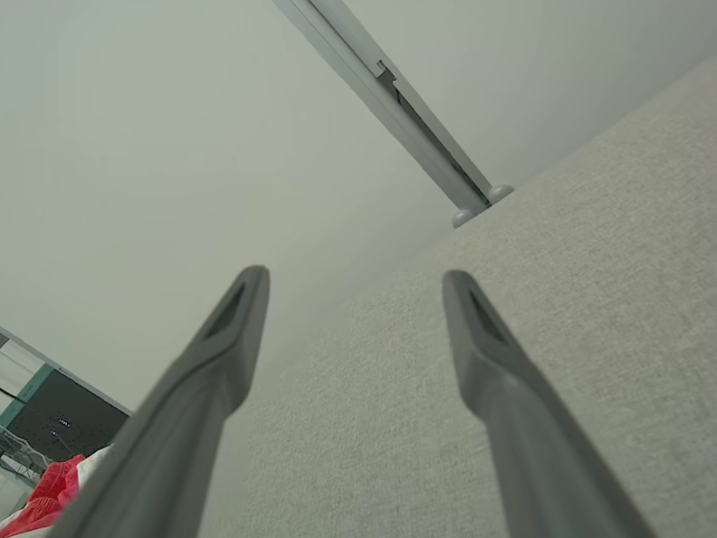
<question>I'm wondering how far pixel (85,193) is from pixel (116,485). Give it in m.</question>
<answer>Approx. 0.860m</answer>
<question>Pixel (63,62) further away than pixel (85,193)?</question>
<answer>No</answer>
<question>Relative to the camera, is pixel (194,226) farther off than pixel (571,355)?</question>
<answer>Yes</answer>
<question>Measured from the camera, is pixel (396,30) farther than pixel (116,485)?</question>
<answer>Yes</answer>
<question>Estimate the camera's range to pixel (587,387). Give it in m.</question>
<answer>Approx. 0.205m</answer>
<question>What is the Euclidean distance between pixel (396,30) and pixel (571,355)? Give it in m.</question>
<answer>Approx. 0.499m</answer>
